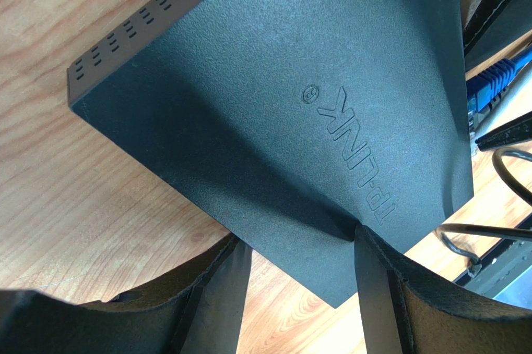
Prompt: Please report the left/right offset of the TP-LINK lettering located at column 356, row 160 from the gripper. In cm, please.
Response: Around 2.0 cm right.

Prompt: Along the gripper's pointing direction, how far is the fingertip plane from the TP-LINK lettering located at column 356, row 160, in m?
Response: About 0.005 m, forward only.

